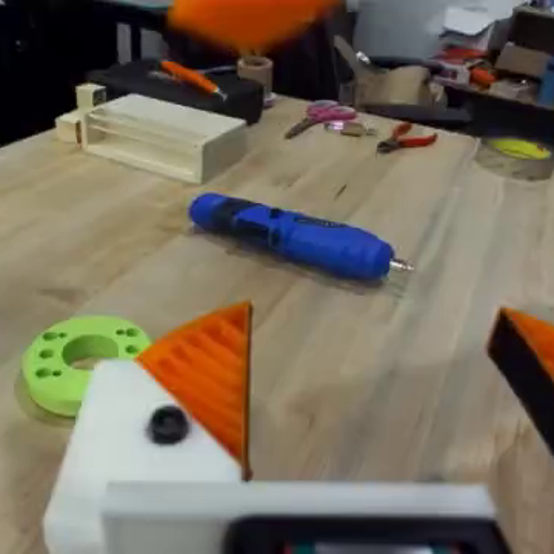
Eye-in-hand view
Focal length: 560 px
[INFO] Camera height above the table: 282 millimetres
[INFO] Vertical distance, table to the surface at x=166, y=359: 199 millimetres
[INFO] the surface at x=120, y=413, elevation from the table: 200 millimetres
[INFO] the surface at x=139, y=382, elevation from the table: 200 millimetres
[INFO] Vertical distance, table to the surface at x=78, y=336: 21 millimetres
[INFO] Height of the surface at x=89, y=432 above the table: 200 millimetres
